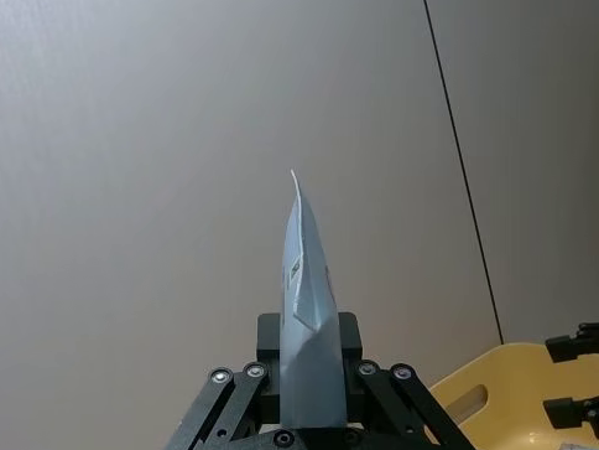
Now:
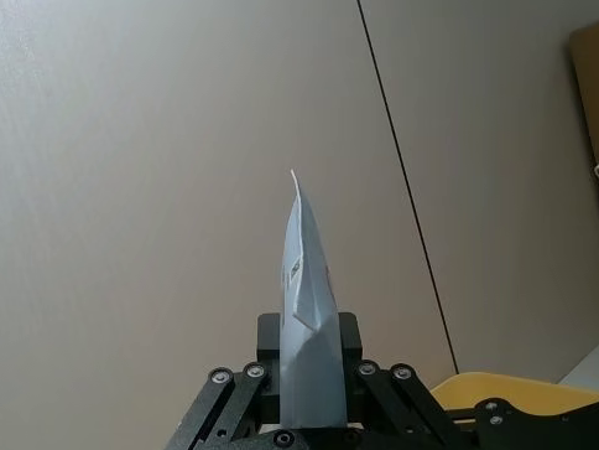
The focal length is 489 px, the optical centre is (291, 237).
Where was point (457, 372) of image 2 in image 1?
[501, 342]
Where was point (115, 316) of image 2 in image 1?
[181, 268]
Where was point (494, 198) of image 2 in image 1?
[545, 172]
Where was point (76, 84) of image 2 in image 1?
[149, 46]
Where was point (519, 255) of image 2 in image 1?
[568, 231]
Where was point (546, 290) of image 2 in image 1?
[594, 267]
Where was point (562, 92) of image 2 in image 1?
out of view
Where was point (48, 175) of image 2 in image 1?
[123, 131]
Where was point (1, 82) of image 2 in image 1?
[83, 42]
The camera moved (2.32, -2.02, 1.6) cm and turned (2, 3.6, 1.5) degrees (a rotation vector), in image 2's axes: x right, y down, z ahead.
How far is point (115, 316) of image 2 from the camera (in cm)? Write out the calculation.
Match in image 1: (181, 268)
Lens distortion: small
With the camera's turn undone = (181, 268) rotated by (-2, -3.6, -1.5) degrees = (149, 289)
Shift in x = 149 - 115 = 34 px
Pixels from centre = 149 - 291 = -142 px
Depth = (focal length * move right - pixels from centre * move ahead) / shift = (489 * 2.32 - (-142) * 1.6) / 34 = (1134.48 - (-227.2)) / 34 = 1361.68 / 34 = 40.0 cm
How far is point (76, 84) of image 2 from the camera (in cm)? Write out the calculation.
Match in image 1: (149, 46)
Lens distortion: small
With the camera's turn undone = (149, 46) rotated by (-2, -3.6, -1.5) degrees = (112, 66)
Shift in x = 112 - 76 = 36 px
Pixels from centre = 112 - 291 = -179 px
Depth = (focal length * move right - pixels from centre * move ahead) / shift = (489 * 2.32 - (-179) * 1.6) / 36 = (1134.48 - (-286.4)) / 36 = 1420.88 / 36 = 39.5 cm
